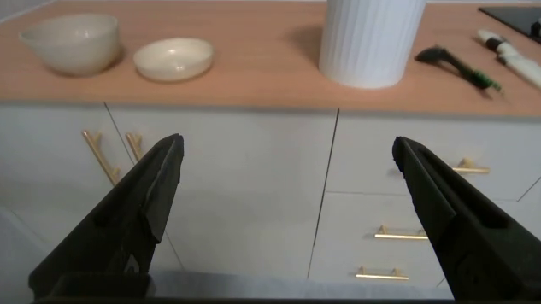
Seen from the camera, the spot at pixel column 288, row 217 lies at a depth of 672 millimeters.
Seen from the camera, the dish near column 175, row 58 lies at a depth of 500 millimeters.
Seen from the camera, the spot at pixel column 526, row 184 lies at a depth of 532 millimeters.
Seen from the camera, the spot at pixel column 81, row 130 lies at a depth of 507 millimeters.
Seen from the camera, the spot at pixel column 119, row 105 lies at a depth of 455 millimeters.
